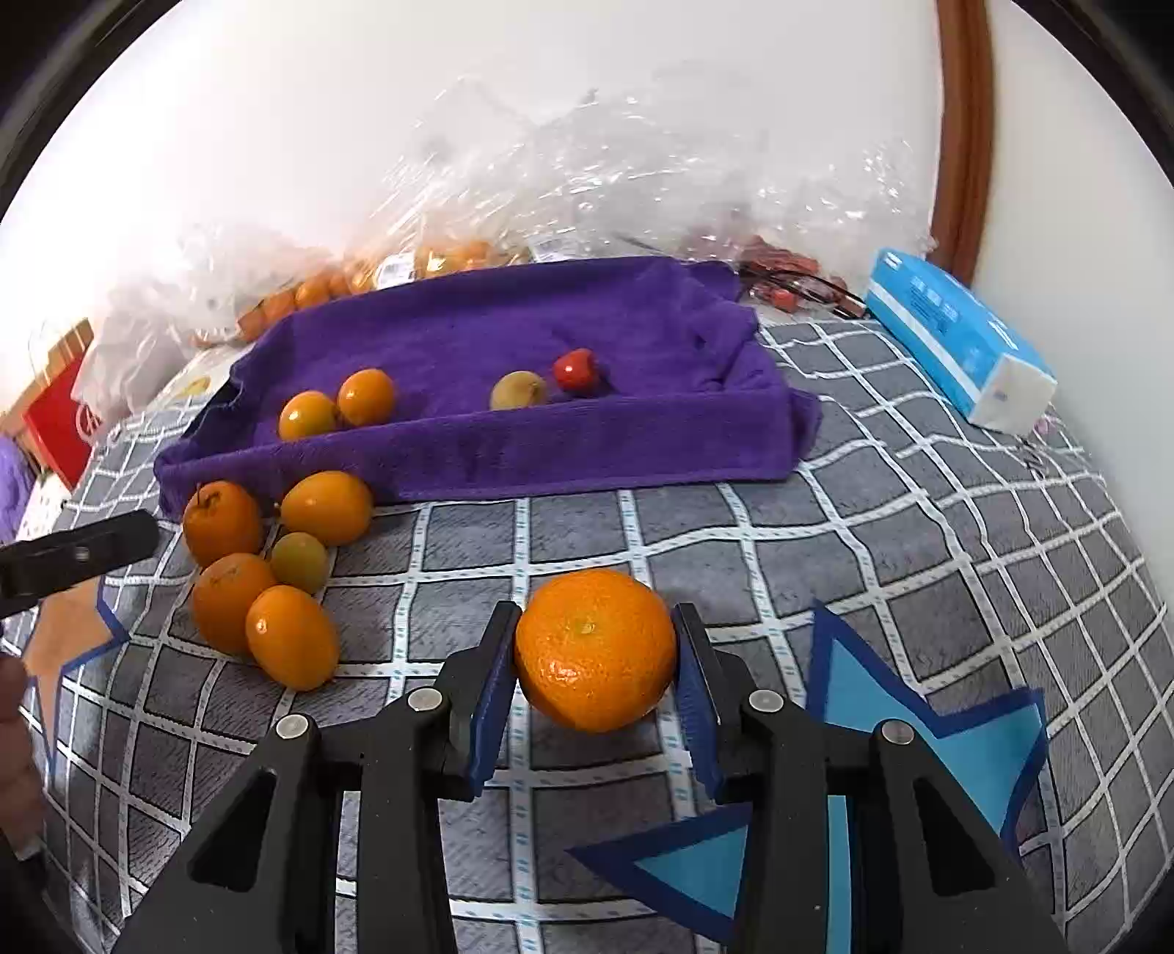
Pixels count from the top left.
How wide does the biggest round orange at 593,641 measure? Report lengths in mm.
The biggest round orange at 593,641: about 37mm.
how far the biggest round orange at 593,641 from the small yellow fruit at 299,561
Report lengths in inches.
Straight line: 4.8in.
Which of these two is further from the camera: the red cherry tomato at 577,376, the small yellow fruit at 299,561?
That's the red cherry tomato.
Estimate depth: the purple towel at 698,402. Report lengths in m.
That's 0.169m.
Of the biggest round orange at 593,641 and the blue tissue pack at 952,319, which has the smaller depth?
That's the biggest round orange.
